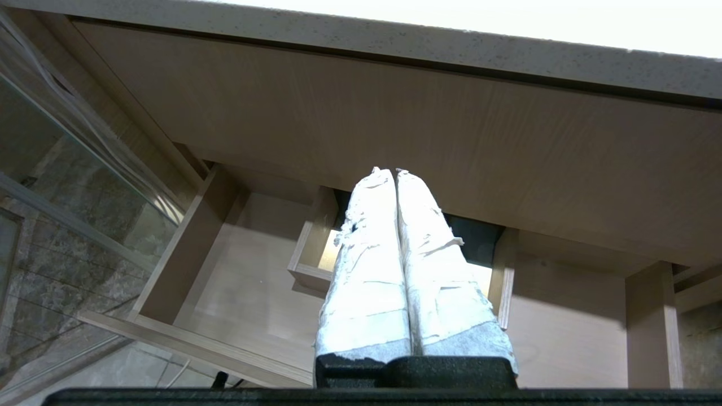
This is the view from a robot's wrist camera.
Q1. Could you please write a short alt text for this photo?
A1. Gripper above an open wooden drawer

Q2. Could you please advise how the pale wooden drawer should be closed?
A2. Move the gripper clear, then push gently

Q3. please estimate depth for the open drawer at [248, 282]
Give it in cm.
A3. About 78.8 cm from the camera.

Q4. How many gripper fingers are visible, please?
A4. Two

